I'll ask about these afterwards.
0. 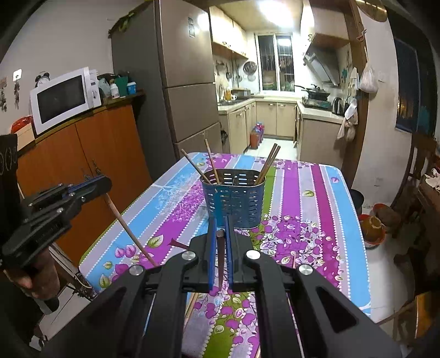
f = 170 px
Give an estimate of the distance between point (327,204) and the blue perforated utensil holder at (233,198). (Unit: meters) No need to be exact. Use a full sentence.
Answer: The distance from point (327,204) to the blue perforated utensil holder at (233,198) is 0.33 meters.
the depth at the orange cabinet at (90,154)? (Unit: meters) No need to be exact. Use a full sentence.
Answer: The camera sees the orange cabinet at (90,154) at a depth of 0.70 meters.
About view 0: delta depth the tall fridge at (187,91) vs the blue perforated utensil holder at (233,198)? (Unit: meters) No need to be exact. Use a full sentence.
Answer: From the viewpoint, the tall fridge at (187,91) is farther than the blue perforated utensil holder at (233,198) by approximately 0.58 meters.
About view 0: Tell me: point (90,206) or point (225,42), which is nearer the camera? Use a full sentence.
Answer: Between point (90,206) and point (225,42), the one more in the foreground is point (90,206).
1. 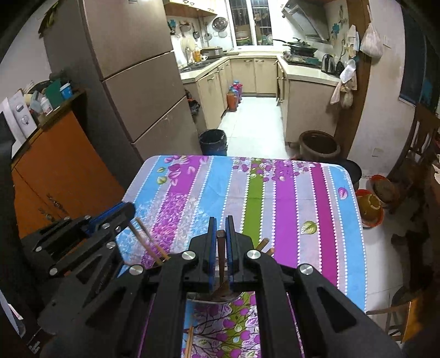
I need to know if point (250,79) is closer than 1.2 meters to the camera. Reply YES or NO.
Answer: NO.
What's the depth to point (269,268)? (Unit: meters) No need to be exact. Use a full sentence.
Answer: Point (269,268) lies at roughly 0.07 meters from the camera.
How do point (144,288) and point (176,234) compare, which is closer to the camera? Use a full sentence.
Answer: In this photo, of point (144,288) and point (176,234), the one closer to the camera is point (144,288).
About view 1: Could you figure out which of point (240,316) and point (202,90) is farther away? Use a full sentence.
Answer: Depth comparison of point (240,316) and point (202,90): the farther is point (202,90).
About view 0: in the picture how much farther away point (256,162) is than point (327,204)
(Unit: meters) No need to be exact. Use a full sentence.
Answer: The offset in depth of point (256,162) relative to point (327,204) is 0.27 meters.
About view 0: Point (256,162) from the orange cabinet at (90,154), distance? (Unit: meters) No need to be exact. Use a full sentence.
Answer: A string stretched from point (256,162) to the orange cabinet at (90,154) would measure 0.86 meters.
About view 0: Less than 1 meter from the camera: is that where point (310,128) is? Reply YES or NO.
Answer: NO.
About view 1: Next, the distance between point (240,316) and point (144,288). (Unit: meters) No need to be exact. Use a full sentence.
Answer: The real-world distance between point (240,316) and point (144,288) is approximately 0.32 meters.
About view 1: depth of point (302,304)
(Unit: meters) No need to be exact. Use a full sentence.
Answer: The range from the camera to point (302,304) is 0.05 meters.
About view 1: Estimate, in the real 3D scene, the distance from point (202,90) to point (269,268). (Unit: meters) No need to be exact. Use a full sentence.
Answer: Going straight from point (202,90) to point (269,268) covers 1.73 meters.
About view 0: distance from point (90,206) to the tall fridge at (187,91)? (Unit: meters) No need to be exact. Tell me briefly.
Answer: Straight-line distance, point (90,206) to the tall fridge at (187,91): 0.92 meters.
